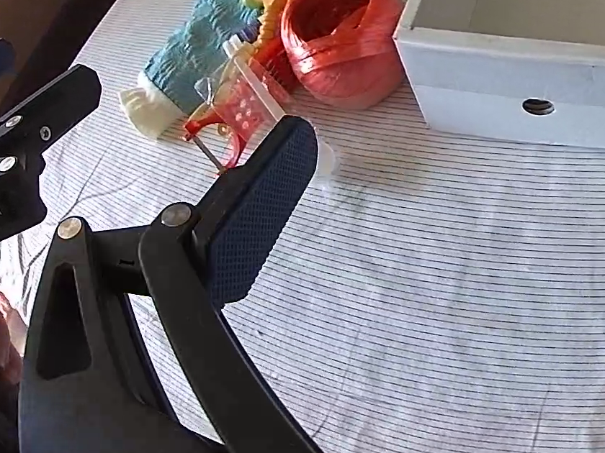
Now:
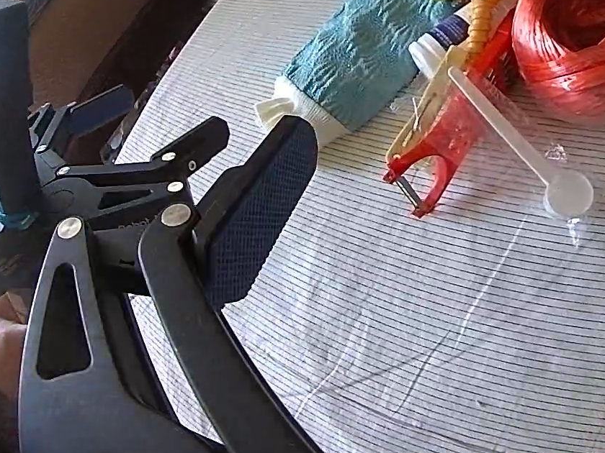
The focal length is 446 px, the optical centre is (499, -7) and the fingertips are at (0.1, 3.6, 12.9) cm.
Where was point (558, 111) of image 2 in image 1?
[315, 94]
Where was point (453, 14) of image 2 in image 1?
[256, 19]
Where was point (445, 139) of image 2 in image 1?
[231, 113]
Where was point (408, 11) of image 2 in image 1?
[231, 18]
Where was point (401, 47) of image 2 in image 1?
[221, 45]
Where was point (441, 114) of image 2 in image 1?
[231, 95]
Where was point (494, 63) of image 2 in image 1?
[275, 55]
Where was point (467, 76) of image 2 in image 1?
[249, 65]
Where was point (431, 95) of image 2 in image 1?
[224, 80]
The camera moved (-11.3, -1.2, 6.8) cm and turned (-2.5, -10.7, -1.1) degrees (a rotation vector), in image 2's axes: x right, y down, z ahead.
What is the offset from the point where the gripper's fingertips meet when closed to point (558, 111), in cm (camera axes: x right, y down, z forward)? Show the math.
In image 1: (315, 94)
Lens distortion: too large to triangulate
Depth ≈ 25.4 cm
Right of the camera ≈ 3.4 cm
Down from the camera ≈ 7.0 cm
Offset = (right, down, depth) − fingertips = (3.4, 7.0, 25.4) − (0.1, 3.6, 12.9) = (3.3, 3.4, 12.5) cm
Would the fingertips close on that exact spot? no
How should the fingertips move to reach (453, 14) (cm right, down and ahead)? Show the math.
In image 1: (256, 19)
Lens distortion: too large to triangulate
Depth ≈ 31.6 cm
Right of the camera = (x − centre x) × depth ÷ focal length = (453 − 499) × 31.6 ÷ 446 = -3.3 cm
Down from the camera = (y − centre y) × depth ÷ focal length = (14 − (-7)) × 31.6 ÷ 446 = 1.5 cm
Offset = (right, down, depth) − fingertips = (-3.3, 1.5, 31.6) − (0.1, 3.6, 12.9) = (-3.4, -2.1, 18.7) cm
Would the fingertips close on that exact spot? no
